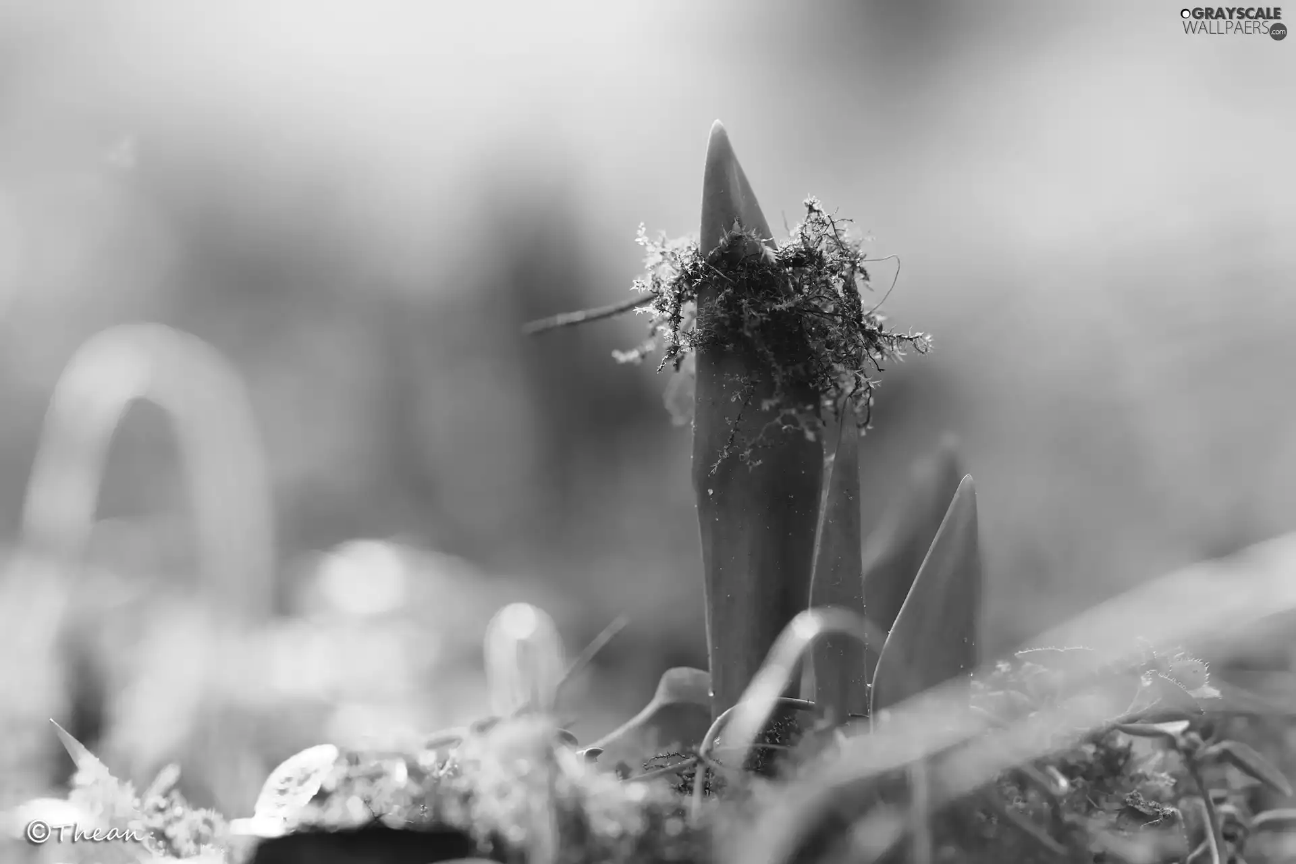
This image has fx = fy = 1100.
What's the as-the-crow-flies distance from the spot at pixel [956, 612] to the tiny plant sprout at pixel [730, 483]? I get 26 mm.
Say the depth of the tiny plant sprout at pixel [730, 483]. Its depth is about 114 mm.
Please report the distance between the lens and the moss clump at pixel [777, 314]. I'd say 112 mm.
Distance between the moss clump at pixel [777, 314] and the spot at pixel [920, 680] please Best guess: 39 mm.
What's the camera depth reading for the spot at pixel [956, 612]? Its depth is about 100 mm.
What's the camera's distance to the spot at pixel [920, 680]? It's 100 mm away.
How far into the scene is the spot at pixel [671, 273], counting from the camera? Roughly 116 mm from the viewpoint.
